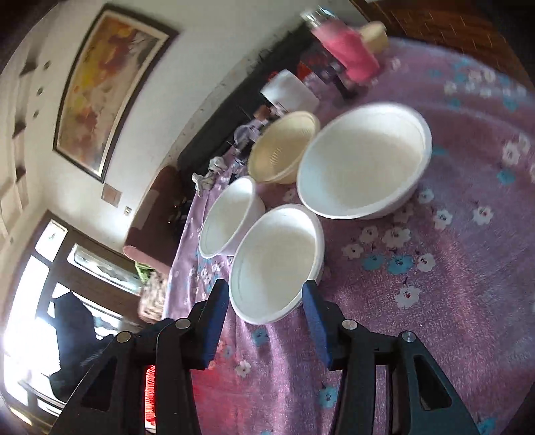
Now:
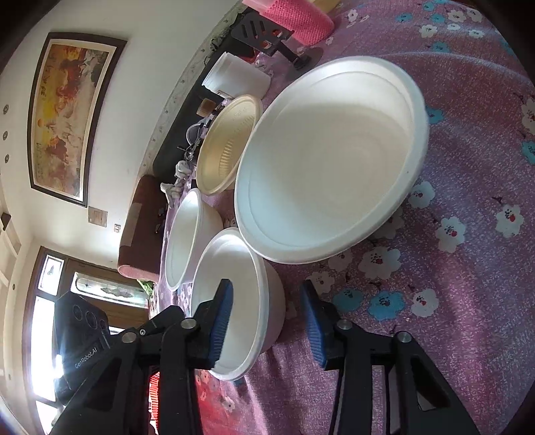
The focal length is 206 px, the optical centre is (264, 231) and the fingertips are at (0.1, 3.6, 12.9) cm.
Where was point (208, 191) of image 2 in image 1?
[260, 179]
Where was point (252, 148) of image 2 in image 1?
[312, 150]
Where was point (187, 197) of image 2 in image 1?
[235, 183]
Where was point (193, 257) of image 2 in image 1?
[241, 229]
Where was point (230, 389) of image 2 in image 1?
[249, 352]
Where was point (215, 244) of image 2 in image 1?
[270, 216]
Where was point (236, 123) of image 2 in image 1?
[288, 132]
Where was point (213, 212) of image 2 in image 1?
[259, 198]
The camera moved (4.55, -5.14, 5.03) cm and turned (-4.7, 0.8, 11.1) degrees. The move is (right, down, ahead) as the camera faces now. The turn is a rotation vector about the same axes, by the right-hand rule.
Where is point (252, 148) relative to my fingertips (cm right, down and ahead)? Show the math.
Match in image 1: (312, 150)
Lens distortion: too large to triangulate
Estimated depth ≈ 17.5 cm
Right of the camera ≈ -1.1 cm
Down from the camera ≈ -7.5 cm
From the fingertips = (right, down, depth) - fingertips = (-1.1, -7.5, 17.5) - (0.1, 3.6, 12.9) = (-1.2, -11.1, 4.6) cm
Would the fingertips close on that exact spot? no
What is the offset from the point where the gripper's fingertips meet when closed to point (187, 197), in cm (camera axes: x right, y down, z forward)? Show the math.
Match in image 1: (235, 183)
Lens distortion: too large to triangulate
Estimated depth ≈ 30.9 cm
Right of the camera ≈ -12.2 cm
Down from the camera ≈ -5.3 cm
From the fingertips = (right, down, depth) - fingertips = (-12.2, -5.3, 30.9) - (0.1, 3.6, 12.9) = (-12.3, -8.9, 18.0) cm
Would the fingertips close on that exact spot? no
